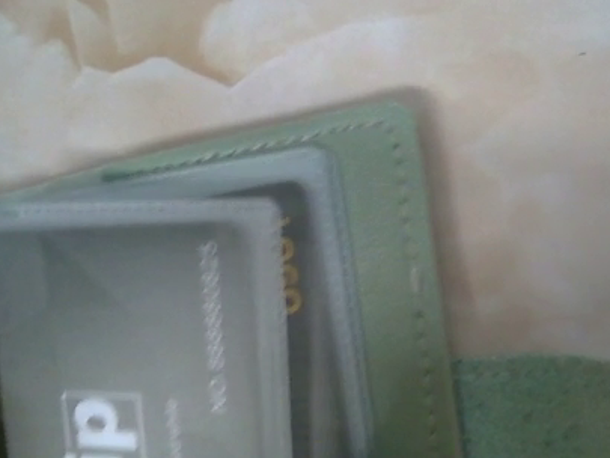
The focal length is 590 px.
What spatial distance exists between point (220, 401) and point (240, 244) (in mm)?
26

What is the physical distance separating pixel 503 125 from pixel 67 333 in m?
0.081

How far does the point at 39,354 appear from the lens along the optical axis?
4.27 inches

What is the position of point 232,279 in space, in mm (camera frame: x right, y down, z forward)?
(-11, 8, 96)

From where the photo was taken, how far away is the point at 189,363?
9.7 cm

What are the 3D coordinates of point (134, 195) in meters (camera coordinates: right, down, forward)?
(-0.029, -0.006, 0.105)

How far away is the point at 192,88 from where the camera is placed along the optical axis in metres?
0.114

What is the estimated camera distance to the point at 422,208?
3.60 inches

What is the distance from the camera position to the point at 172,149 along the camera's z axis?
0.373 feet

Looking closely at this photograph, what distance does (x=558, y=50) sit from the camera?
0.290 feet

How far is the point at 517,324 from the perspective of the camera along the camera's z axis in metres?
0.088

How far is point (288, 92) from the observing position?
4.16 inches

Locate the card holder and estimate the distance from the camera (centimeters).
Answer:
(405, 258), 9.1 centimeters

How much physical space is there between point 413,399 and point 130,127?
2.91 inches

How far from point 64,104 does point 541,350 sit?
0.334 feet

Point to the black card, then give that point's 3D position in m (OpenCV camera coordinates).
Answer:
(119, 350), at (-0.031, 0.021, 0.101)
